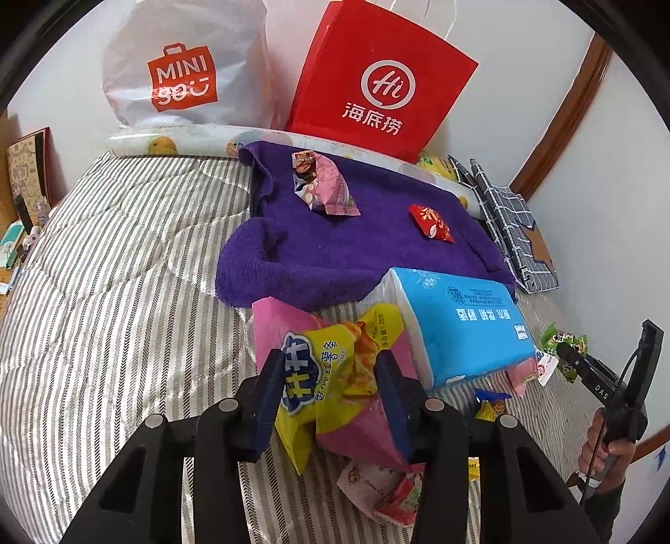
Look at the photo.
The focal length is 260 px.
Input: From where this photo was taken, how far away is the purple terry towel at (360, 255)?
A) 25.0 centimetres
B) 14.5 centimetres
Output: A)
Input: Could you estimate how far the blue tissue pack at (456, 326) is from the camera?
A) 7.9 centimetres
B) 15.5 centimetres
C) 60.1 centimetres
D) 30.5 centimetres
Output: B)
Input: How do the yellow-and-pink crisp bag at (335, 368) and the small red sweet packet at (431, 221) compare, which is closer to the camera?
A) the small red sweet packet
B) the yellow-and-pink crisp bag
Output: B)
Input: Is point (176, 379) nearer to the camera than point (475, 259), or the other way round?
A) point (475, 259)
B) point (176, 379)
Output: B)
